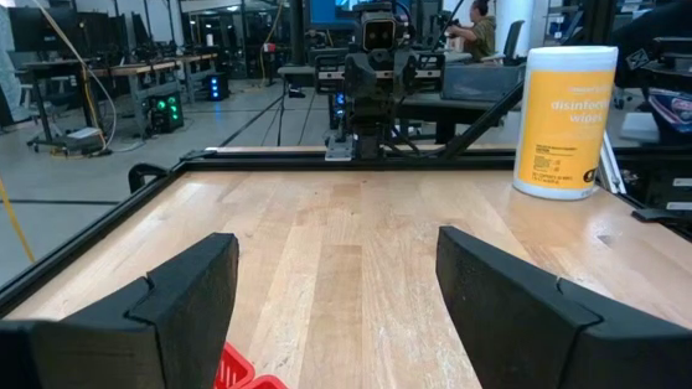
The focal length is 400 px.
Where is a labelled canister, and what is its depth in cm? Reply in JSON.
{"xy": [569, 81], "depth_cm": 52.9}
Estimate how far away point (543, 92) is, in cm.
55.4
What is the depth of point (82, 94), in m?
4.302
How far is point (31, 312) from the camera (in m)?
0.394
